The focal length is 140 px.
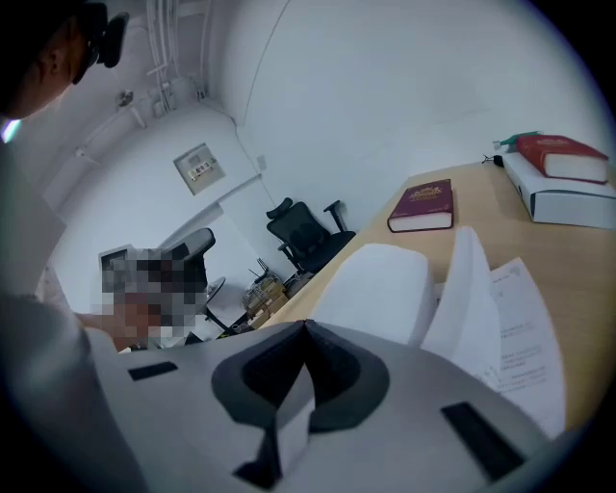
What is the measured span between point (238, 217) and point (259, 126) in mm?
1032

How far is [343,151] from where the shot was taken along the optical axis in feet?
2.783

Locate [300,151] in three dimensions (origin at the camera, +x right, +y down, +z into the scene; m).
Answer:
(-0.057, -0.835, 1.102)

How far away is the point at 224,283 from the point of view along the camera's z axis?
1639 mm

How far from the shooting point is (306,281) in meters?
1.816

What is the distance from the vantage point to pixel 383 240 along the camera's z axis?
35.7 centimetres

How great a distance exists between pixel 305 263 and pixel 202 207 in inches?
51.14

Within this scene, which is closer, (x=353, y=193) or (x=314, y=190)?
(x=353, y=193)

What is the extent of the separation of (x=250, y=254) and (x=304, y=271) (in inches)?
32.86

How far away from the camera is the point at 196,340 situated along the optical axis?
4.357 feet

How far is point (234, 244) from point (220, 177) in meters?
0.807

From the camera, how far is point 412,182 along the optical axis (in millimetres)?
575

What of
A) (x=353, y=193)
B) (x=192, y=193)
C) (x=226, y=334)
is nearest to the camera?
(x=353, y=193)

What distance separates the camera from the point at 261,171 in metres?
1.637

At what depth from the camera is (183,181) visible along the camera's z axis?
1.248 meters

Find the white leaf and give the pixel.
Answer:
(380, 284)

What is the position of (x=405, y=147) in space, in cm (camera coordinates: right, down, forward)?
(49.9, -51.9, 56.8)

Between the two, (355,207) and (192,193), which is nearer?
(355,207)
